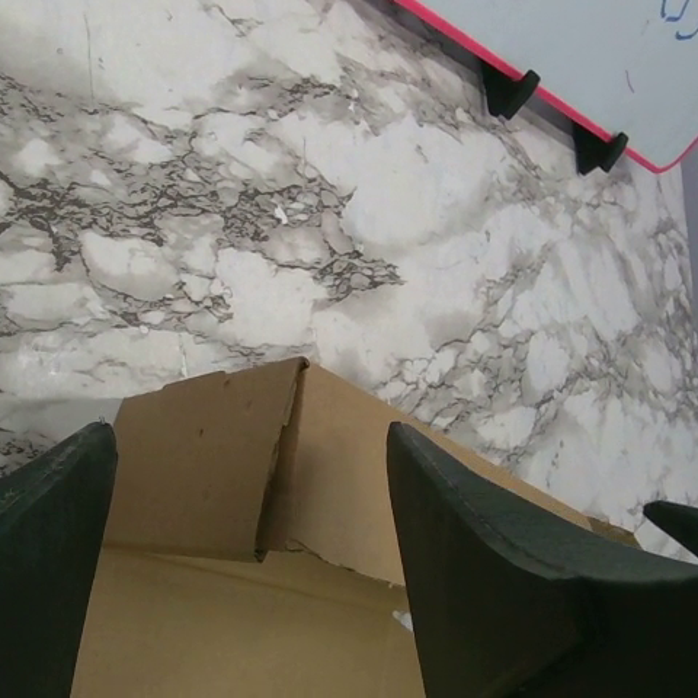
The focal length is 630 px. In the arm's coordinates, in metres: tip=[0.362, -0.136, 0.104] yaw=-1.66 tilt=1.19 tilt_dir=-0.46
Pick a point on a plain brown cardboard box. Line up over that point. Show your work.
Plain brown cardboard box: at (249, 480)
Going straight down, the gripper lands at: (82, 445)
Gap right in the image ≈ 0.006 m
Gap up in the image ≈ -0.011 m
Image right, in the arm's axes = (cos(yaw), sin(yaw)) = (cos(-1.66), sin(-1.66)) = (-0.089, -0.996)
Image up, in the arm's axes = (-sin(yaw), cos(yaw)) = (0.996, -0.089)
Move = gap right × image right + gap up × image up = 0.006 × (-0.089, -0.996) + (-0.011) × (0.996, -0.089) = (-0.011, -0.005) m
Target = tip + move = (0.362, -0.136) + (-0.011, -0.005) = (0.351, -0.141) m
Distance to move = √((-0.011)² + (-0.005)²) = 0.012 m
Already lined up (within 0.02 m)? 0.012 < 0.02, so yes
